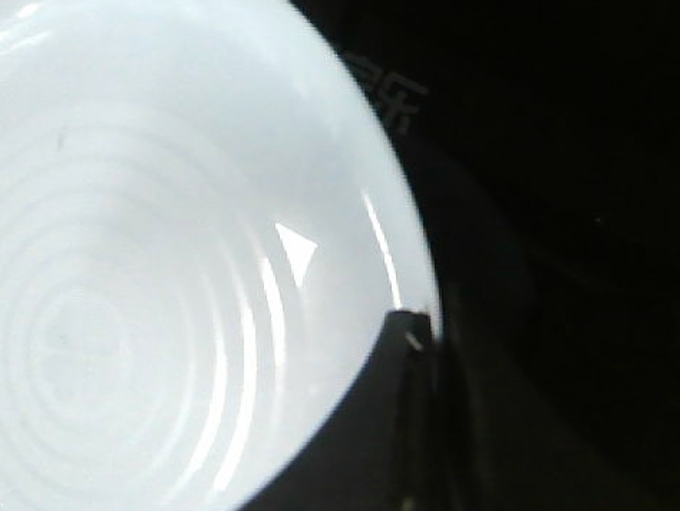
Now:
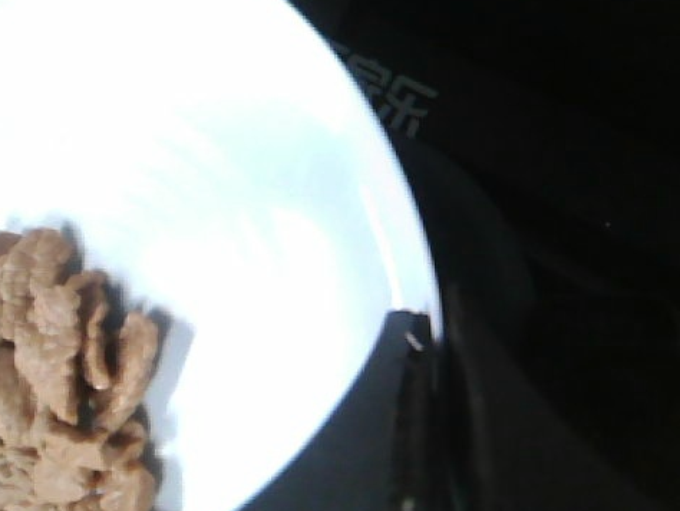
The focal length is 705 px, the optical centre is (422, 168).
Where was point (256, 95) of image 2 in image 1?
[243, 89]
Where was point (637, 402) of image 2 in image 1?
[631, 406]
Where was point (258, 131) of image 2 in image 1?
[246, 125]
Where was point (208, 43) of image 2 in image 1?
[195, 36]
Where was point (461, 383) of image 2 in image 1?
on the gripper
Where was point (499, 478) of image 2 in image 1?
on the gripper
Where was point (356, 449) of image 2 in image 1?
on the gripper
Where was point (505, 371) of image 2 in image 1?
on the gripper
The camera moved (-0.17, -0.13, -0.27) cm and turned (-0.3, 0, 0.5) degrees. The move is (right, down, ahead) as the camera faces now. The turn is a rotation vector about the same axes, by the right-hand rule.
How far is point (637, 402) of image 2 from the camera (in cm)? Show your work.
In image 1: (631, 406)
Lens distortion: small
Without the rotation = (631, 406) rotated by (0.3, 0, -0.5) degrees = (633, 400)
Parallax in x = 633 - 637 = -4 px, too small to triangulate
Depth ≈ 16.9 cm
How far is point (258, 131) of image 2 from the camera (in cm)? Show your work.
In image 1: (246, 125)
Lens distortion: small
Without the rotation = (246, 125) rotated by (0.3, 0, -0.5) degrees = (246, 123)
Parallax in x = 246 - 258 = -12 px
Pixels from centre = 246 - 422 = -176 px
Depth = (focal length * move right - pixels from centre * move ahead) / parallax = (705 * (-0.17) - (-176) * (-0.27)) / (-12) = (-119.85 - 47.52) / (-12) = -167.37 / (-12) = 13.9 cm
